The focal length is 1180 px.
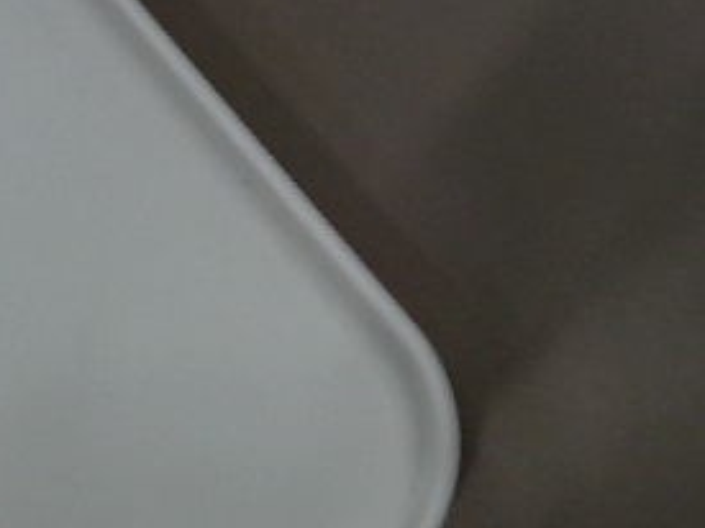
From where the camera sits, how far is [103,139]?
26.4 centimetres

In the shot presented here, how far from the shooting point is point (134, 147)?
0.261m

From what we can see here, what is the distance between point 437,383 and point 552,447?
2.5cm

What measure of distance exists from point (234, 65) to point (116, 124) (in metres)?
0.031

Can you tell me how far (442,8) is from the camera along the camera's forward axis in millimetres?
236

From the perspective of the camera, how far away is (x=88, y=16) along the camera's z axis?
0.267 meters

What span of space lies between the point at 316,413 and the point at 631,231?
0.073 m

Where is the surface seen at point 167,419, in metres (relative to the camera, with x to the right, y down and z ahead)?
(-0.039, 0.033, 0.256)

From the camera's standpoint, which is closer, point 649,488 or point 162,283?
point 649,488

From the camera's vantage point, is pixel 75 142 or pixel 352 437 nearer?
pixel 352 437

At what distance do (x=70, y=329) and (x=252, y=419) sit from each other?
0.049 meters

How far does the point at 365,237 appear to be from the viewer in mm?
241

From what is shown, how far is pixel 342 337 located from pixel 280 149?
0.137 feet

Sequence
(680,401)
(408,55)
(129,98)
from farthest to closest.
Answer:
(129,98) > (408,55) > (680,401)

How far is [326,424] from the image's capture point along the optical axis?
0.792 feet

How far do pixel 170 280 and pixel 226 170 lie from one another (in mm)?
27

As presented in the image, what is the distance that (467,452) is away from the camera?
0.759 feet

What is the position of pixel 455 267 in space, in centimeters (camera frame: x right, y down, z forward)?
(2.0, 0.1, 23.3)

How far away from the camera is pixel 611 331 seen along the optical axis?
0.221 meters

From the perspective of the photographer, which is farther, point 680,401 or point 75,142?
point 75,142

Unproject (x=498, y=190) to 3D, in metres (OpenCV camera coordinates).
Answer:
(0.029, -0.014, 0.231)

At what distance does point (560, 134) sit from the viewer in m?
0.226

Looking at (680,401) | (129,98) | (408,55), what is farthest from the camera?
(129,98)
